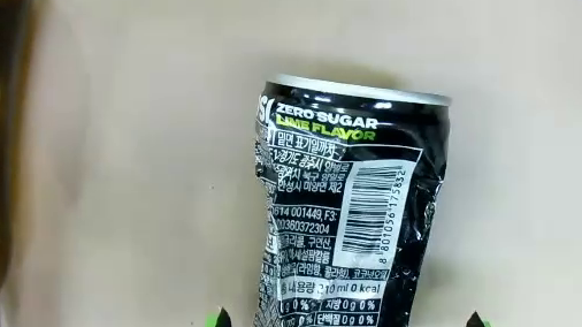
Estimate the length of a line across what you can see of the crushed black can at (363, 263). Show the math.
Actual span ≈ 4.2 cm
Opposite edges: (263, 257), (418, 267)
Apparent span = √((418 − 263)² + (267 − 257)²) = 155 px
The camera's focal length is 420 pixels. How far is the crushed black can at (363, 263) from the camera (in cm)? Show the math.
Depth = focal length × actual span ÷ apparent span = 420 × 4.2 ÷ 155 = 11.4 cm
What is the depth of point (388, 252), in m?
0.106
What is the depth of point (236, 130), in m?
0.137
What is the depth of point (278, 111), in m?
0.098
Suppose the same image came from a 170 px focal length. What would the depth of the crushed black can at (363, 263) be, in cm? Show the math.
Depth = focal length × actual span ÷ apparent span = 170 × 4.2 ÷ 155 = 4.6 cm
